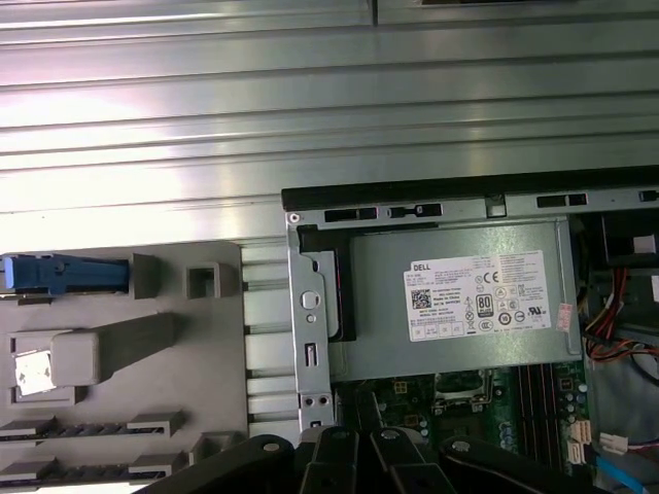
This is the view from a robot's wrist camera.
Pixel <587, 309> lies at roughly 0.340 meters from the camera.
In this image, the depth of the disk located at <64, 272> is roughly 0.247 meters.
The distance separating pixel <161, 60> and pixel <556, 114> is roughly 0.382 meters.
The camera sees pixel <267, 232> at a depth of 0.376 meters.
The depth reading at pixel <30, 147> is 0.375 meters.
